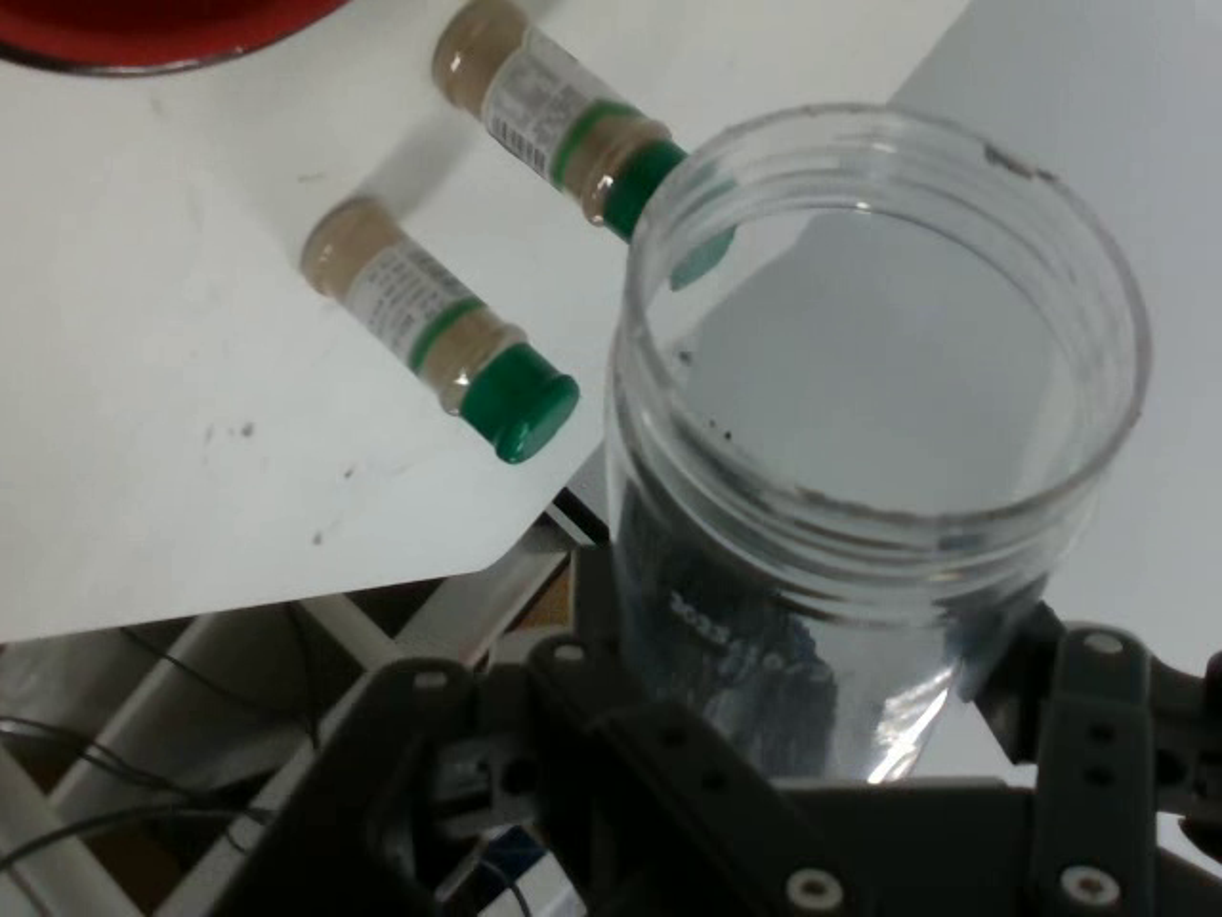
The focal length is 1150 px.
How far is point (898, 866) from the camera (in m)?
0.105
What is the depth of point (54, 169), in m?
0.290
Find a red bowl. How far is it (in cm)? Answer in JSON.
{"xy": [104, 37], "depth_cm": 20.1}
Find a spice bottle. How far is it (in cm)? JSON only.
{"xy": [482, 367], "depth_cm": 37.2}
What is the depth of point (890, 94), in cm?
75.6
